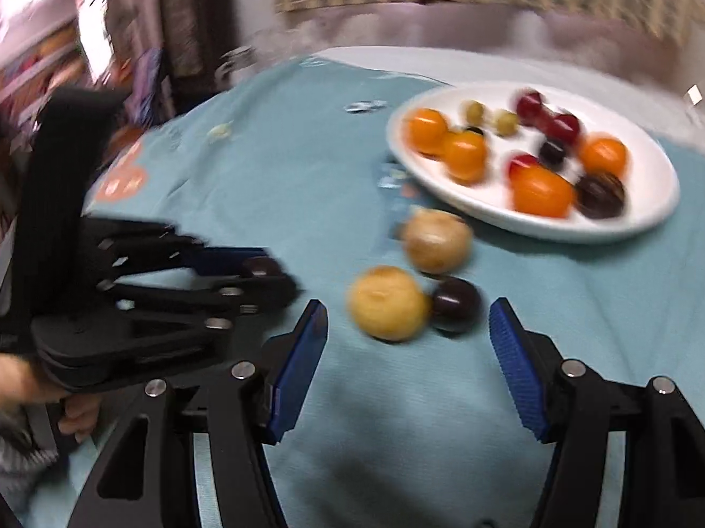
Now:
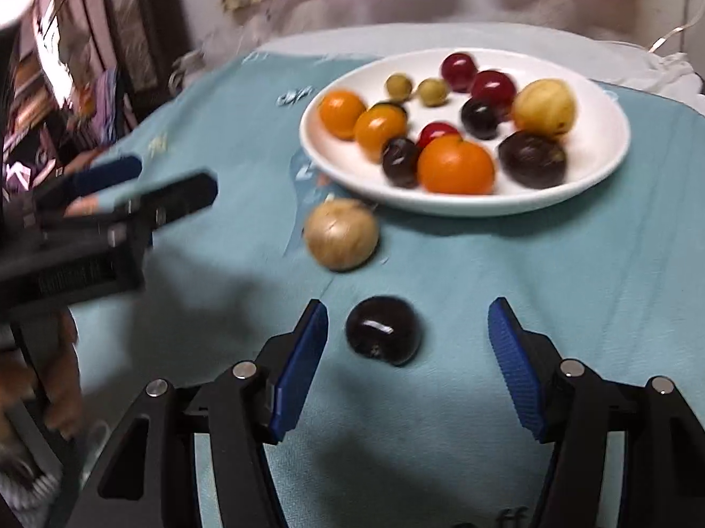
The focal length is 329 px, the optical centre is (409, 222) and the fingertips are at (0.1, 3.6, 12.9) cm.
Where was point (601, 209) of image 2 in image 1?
[653, 245]
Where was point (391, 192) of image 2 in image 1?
[488, 208]
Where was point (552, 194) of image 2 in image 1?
[623, 226]
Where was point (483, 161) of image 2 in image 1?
[564, 191]
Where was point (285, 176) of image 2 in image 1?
[368, 182]
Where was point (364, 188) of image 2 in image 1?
[464, 202]
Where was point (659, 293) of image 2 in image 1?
[697, 320]
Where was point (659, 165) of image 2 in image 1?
[698, 210]
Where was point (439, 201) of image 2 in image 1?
[529, 222]
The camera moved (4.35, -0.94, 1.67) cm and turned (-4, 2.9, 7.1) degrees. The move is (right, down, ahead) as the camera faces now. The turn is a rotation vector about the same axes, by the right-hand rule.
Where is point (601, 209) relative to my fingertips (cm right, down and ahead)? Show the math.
Match in image 1: (653, 245)
Lens distortion: too large to triangulate
Depth ≈ 17.6 cm
Right of the camera ≈ 11.7 cm
Down from the camera ≈ -0.8 cm
Offset = (right, down, depth) - fingertips = (11.7, -0.8, 17.6) - (0.1, 3.6, 12.9) = (11.6, -4.4, 4.7) cm
Would closing now pinch that exact spot? no
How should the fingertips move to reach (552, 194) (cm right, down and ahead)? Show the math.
Match in image 1: (623, 226)
Lens distortion: too large to triangulate
Depth ≈ 15.0 cm
Right of the camera ≈ 7.0 cm
Down from the camera ≈ -1.4 cm
Offset = (right, down, depth) - fingertips = (7.0, -1.4, 15.0) - (0.1, 3.6, 12.9) = (6.9, -5.0, 2.1) cm
Would closing now pinch that exact spot? no
